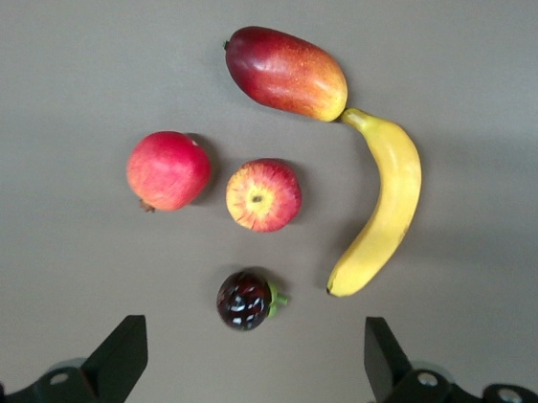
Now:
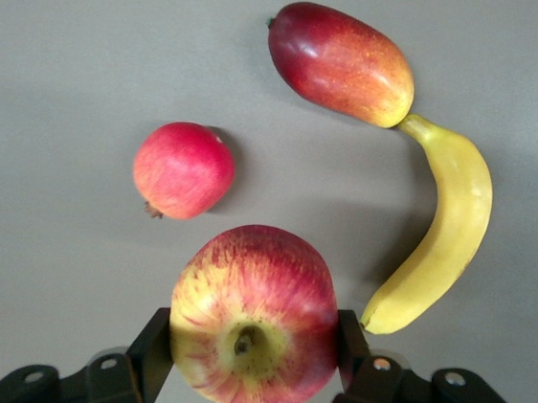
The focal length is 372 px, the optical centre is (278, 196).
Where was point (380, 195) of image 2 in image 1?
[334, 179]
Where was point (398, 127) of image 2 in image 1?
[341, 120]
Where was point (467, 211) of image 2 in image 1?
[400, 184]
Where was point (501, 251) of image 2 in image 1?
[440, 218]
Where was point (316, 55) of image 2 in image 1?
[261, 68]
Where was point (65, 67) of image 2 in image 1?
[67, 94]
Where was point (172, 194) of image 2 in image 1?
[158, 189]
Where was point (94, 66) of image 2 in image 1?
[90, 91]
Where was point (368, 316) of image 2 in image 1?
[331, 281]
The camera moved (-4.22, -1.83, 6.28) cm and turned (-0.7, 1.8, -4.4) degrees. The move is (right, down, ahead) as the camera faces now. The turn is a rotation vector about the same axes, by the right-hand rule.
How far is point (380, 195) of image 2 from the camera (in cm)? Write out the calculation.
Same point in image 1: (334, 179)
Lens distortion: small
With the camera's turn undone = (334, 179) rotated by (0.7, -1.8, 4.4) degrees = (323, 178)
Shift in x = 323 - 380 = -57 px
Pixels from centre = 323 - 278 = 45 px
Depth = (focal length * move right - pixels from centre * move ahead) / shift = (372 * (-4.22) - 45 * 6.28) / (-57) = (-1569.84 - 282.6) / (-57) = -1852.44 / (-57) = 32.5 cm
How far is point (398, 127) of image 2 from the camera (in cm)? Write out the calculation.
Same point in image 1: (341, 120)
Lens distortion: small
With the camera's turn undone = (341, 120) rotated by (0.7, -1.8, 4.4) degrees = (335, 120)
Shift in x = 335 - 398 = -63 px
Pixels from centre = 335 - 278 = 57 px
Depth = (focal length * move right - pixels from centre * move ahead) / shift = (372 * (-4.22) - 57 * 6.28) / (-63) = (-1569.84 - 357.96) / (-63) = -1927.8 / (-63) = 30.6 cm
